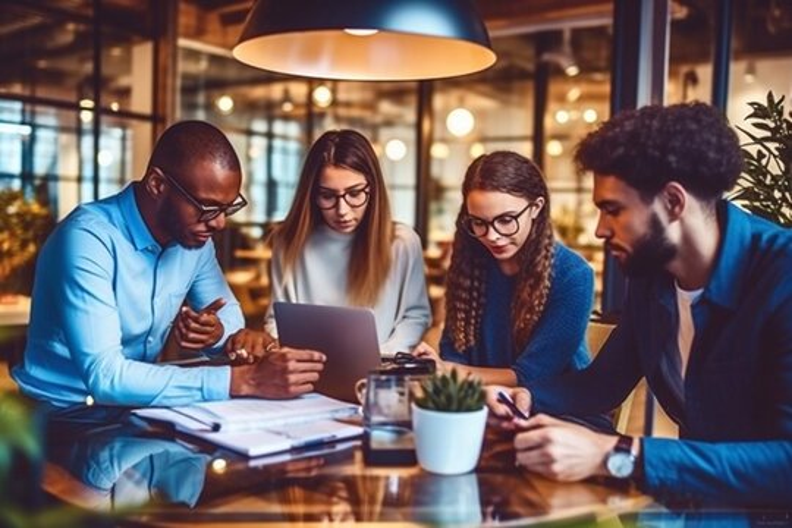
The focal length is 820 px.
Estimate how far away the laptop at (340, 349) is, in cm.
177.5
